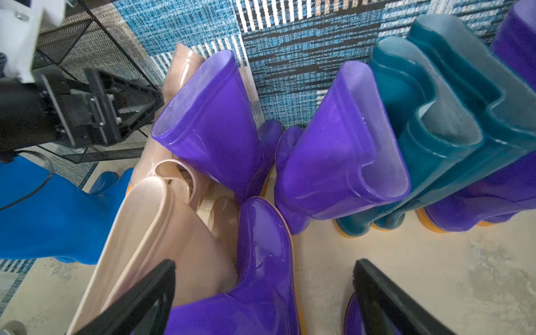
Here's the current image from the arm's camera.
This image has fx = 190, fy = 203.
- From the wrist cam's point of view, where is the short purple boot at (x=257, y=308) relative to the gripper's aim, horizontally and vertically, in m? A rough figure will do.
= left 0.01 / down 0.15
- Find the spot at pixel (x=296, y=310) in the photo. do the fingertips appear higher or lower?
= higher
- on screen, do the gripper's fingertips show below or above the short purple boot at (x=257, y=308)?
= above
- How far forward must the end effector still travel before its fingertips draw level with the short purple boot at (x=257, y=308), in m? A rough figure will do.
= 0.06
